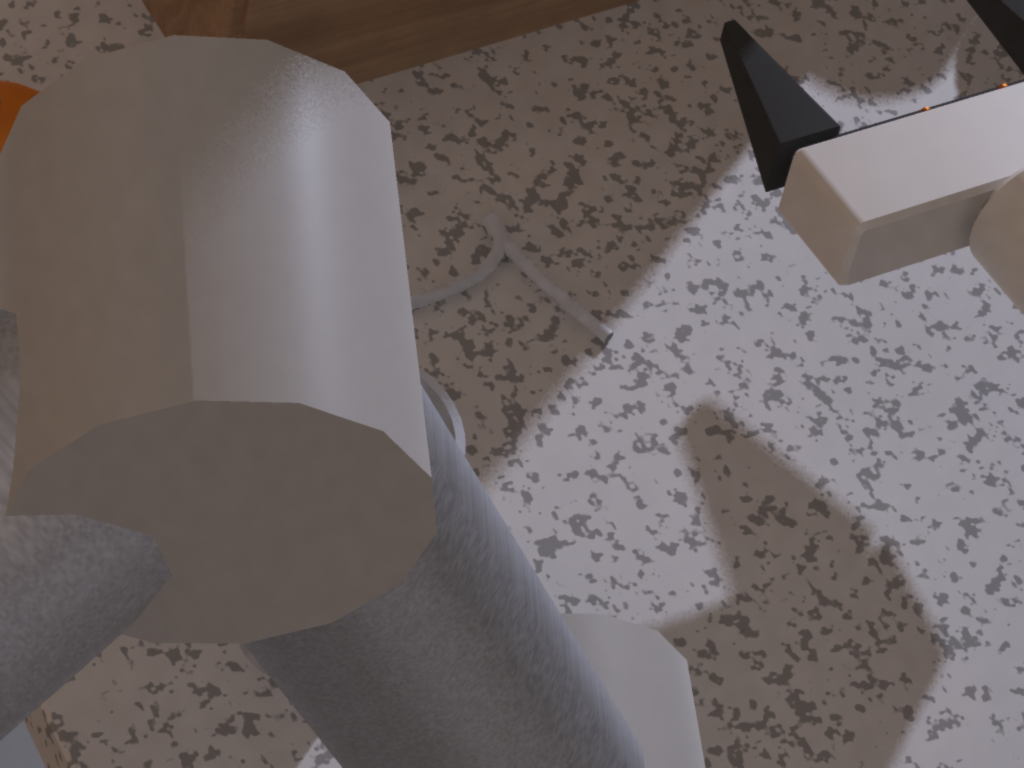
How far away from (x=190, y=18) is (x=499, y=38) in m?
0.129

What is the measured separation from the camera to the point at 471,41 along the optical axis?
116.6 cm

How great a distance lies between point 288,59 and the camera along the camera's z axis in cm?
63.1

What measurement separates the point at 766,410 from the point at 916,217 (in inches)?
4.57

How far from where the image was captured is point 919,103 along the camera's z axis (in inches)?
47.18

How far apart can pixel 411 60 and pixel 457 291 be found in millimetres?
114

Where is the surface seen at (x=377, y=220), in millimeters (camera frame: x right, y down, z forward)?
(-28, -34, 625)

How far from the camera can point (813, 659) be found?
102.4cm

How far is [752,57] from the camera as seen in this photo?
1.052 metres

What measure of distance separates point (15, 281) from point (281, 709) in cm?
38.0

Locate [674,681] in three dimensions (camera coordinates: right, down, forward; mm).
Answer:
(46, 84, 837)

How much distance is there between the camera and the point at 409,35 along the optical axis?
1142 millimetres

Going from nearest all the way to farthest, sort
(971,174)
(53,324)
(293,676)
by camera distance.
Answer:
(53,324) → (293,676) → (971,174)

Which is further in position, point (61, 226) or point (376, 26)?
point (376, 26)

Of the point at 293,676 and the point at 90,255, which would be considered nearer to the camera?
the point at 90,255

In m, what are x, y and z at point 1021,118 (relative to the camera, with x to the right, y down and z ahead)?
(0.178, -0.093, 1.038)

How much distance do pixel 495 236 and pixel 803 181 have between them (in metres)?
0.144

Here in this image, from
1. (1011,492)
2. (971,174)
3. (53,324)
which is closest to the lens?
(53,324)

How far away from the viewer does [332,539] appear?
2.009 ft

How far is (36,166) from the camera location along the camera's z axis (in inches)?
24.57

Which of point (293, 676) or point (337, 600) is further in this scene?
point (293, 676)

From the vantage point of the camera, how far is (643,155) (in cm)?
115.3

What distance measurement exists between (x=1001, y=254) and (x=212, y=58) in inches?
17.65
